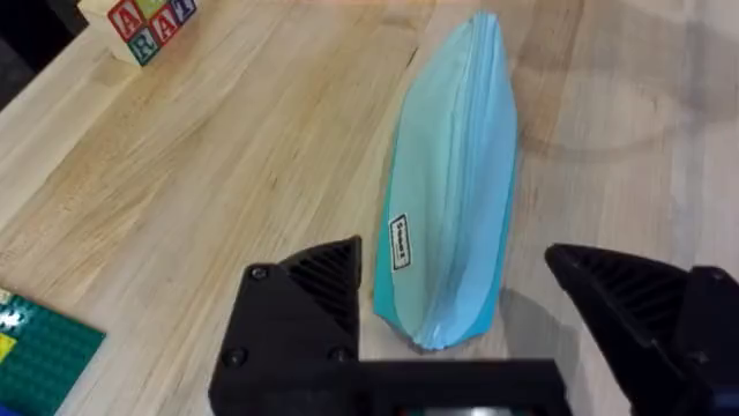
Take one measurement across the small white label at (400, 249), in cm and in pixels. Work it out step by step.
Physical span: about 3.1 cm
Edges: (397, 218), (402, 267)
Span in pixels = sqrt((402 - 397)^2 + (267 - 218)^2) = 49 px
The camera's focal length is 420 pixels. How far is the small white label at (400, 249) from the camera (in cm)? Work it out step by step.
Distance = focal length * physical span / span in pixels = 420 * 3.1 / 49 = 26.6 cm
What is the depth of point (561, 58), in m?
0.38
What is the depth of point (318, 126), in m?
0.35
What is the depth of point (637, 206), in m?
0.31
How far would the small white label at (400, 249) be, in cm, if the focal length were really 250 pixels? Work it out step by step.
Distance = focal length * physical span / span in pixels = 250 * 3.1 / 49 = 15.8 cm
